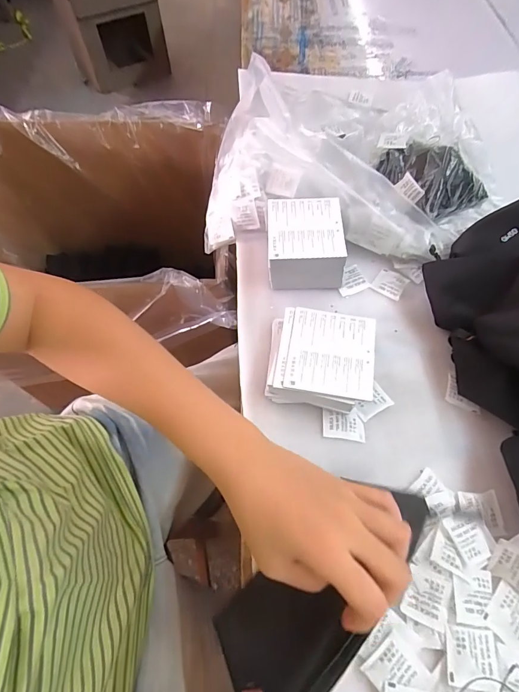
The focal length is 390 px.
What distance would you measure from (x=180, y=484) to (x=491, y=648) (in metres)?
0.340

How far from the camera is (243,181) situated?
0.522m

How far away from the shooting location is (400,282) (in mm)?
504

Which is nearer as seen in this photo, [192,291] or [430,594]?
[430,594]

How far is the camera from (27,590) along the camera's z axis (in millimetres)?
284

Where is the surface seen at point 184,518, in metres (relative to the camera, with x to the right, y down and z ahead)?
(-0.093, 0.215, 0.505)

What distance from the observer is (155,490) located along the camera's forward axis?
0.455m

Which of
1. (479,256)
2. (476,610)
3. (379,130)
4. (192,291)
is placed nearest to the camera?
(476,610)

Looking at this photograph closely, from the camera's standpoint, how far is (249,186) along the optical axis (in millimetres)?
518

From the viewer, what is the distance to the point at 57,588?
29.9 centimetres

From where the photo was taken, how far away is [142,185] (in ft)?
3.545

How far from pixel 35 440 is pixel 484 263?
52.4cm

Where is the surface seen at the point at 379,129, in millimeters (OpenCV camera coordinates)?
(179, -323, 572)

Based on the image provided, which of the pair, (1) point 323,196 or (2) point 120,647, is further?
(1) point 323,196

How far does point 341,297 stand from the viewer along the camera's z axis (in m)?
0.496

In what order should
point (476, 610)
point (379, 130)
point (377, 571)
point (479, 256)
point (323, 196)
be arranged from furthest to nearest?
point (379, 130)
point (323, 196)
point (479, 256)
point (476, 610)
point (377, 571)

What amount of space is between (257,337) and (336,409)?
12.9cm

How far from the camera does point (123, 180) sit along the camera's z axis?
1068mm

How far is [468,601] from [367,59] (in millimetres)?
935

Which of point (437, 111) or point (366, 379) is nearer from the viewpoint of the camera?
point (366, 379)

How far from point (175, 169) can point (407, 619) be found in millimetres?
1056

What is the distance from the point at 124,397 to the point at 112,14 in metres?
2.295

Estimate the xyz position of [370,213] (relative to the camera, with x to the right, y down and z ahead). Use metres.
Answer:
(0.145, -0.173, 0.504)
